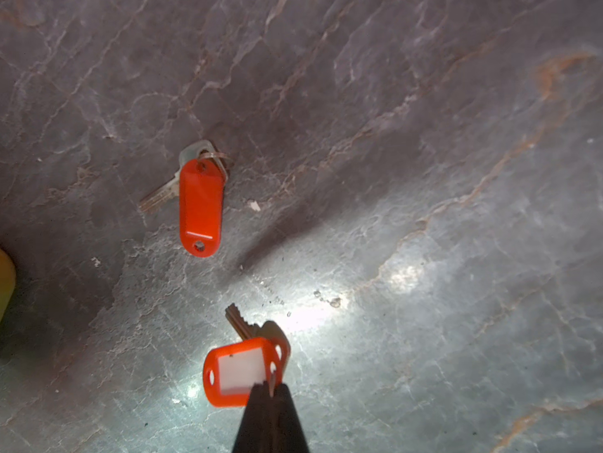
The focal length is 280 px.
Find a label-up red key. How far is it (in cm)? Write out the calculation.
Position in the image: (203, 180)
Edge pixels: (196, 256), (204, 158)
Span in the image = sqrt((204 - 196)**2 + (256 - 158)**2) = 98 px
True span ~ 4.8 cm
Depth = focal length * true span / span in the image = 280 * 4.8 / 98 = 13.7 cm
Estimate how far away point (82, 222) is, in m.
0.160
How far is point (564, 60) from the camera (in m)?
0.105
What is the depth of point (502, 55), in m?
0.107
